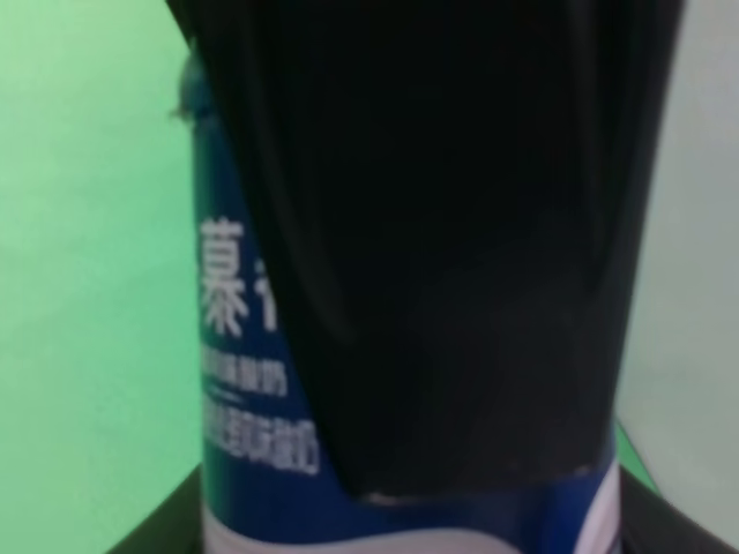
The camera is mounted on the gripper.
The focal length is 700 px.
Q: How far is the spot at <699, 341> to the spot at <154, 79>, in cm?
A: Estimated: 40.6cm.
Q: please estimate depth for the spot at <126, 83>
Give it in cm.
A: It's roughly 49.0cm from the lens.
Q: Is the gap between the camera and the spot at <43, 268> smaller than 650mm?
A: Yes.
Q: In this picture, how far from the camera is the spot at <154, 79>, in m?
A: 0.503m, roughly.
